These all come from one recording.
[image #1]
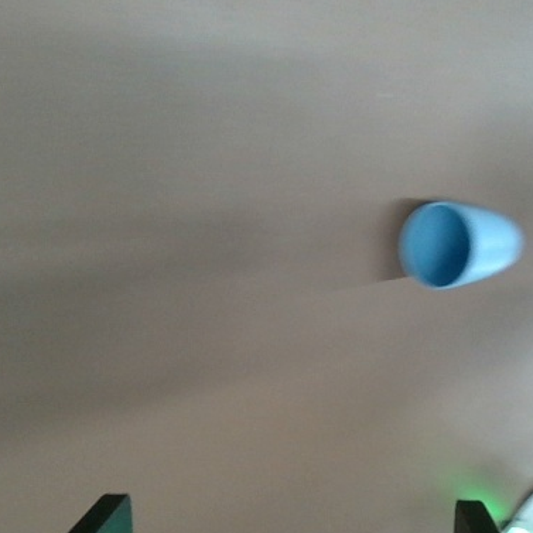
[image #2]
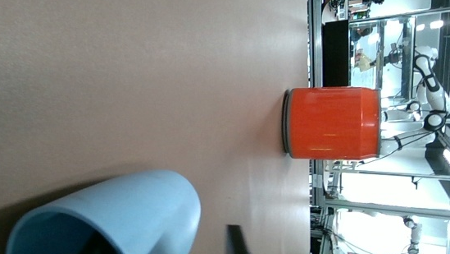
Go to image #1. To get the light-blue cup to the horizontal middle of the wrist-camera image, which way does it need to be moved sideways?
Left.

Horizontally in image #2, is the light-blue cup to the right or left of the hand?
Left.

